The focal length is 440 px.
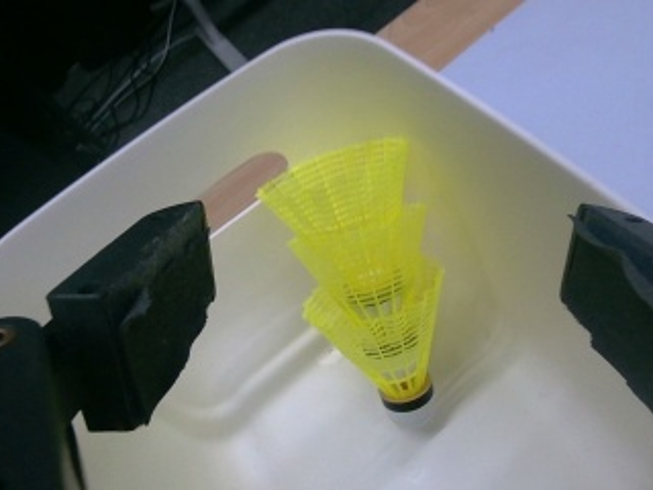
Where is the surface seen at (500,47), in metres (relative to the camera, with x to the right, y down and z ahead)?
(0.135, -0.152, 0.331)

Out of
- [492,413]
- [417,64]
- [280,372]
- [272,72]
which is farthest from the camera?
[280,372]

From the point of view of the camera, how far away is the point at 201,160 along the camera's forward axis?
18.7 cm

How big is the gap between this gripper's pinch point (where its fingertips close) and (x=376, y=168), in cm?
8.7

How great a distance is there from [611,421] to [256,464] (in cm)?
18.1

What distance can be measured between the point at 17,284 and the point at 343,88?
0.485ft

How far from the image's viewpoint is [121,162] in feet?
0.562

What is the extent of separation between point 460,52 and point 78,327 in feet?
1.201

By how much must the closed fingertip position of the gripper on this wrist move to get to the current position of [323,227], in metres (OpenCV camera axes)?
(-0.014, -0.003, 0.090)

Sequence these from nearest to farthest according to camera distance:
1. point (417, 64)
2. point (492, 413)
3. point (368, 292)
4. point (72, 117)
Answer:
point (417, 64), point (368, 292), point (492, 413), point (72, 117)

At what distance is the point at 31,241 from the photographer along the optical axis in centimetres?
17.3

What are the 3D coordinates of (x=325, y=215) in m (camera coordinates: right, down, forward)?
(0.000, -0.013, 0.197)

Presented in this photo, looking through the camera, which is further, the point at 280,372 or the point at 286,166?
the point at 280,372

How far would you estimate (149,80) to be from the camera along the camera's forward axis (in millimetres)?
1672

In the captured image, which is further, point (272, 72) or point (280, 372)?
point (280, 372)

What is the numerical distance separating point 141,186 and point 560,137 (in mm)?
253

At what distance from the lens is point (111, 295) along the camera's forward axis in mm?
69

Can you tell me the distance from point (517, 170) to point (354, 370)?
15.8cm

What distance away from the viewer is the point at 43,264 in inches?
7.12

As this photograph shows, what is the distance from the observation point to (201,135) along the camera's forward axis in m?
0.180

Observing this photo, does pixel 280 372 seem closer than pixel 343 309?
No

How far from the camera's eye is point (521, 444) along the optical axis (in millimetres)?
206

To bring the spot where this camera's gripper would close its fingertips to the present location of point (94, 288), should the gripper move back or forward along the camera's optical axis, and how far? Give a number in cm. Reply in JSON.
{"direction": "back", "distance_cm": 3.7}

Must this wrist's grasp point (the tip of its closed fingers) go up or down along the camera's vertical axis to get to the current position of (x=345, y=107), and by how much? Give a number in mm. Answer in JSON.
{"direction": "up", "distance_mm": 53}

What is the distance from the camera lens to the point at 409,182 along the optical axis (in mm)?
196

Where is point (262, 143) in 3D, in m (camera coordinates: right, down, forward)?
(-0.028, -0.044, 0.196)

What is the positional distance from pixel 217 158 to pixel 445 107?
98mm
